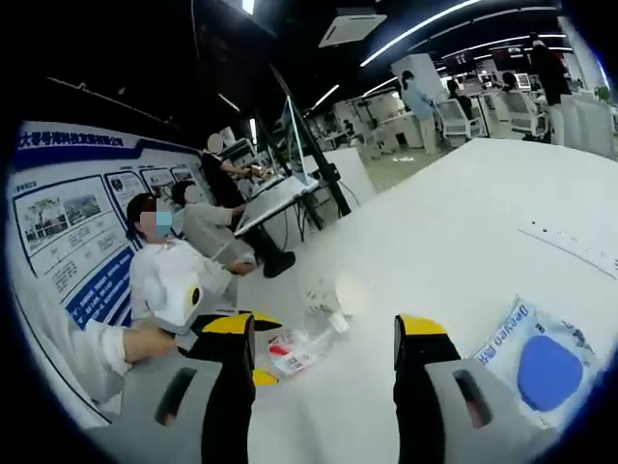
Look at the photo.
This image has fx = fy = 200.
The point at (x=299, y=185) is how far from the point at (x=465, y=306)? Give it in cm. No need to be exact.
About 51 cm apart.

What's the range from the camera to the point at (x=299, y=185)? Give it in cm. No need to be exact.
59 cm from the camera.

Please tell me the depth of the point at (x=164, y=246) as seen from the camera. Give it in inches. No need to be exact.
27 in.

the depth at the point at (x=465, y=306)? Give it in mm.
Roughly 206 mm from the viewpoint.

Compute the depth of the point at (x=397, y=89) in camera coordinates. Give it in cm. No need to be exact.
Roughly 411 cm.

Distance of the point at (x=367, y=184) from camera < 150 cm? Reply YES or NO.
NO

